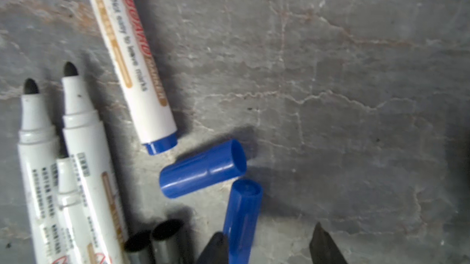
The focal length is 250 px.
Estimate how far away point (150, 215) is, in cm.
11.8
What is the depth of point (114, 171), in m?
0.115
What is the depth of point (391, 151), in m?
0.098
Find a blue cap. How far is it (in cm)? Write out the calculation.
Location: (215, 165)
Endpoints: (160, 186), (244, 154)
Size in the image = sqrt((244 - 160)^2 + (186 - 154)^2) = 90 px
Physical size ≈ 3.6 cm
Distance from the camera = focal length * physical size / size in the image = 250 * 3.6 / 90 = 10.0 cm
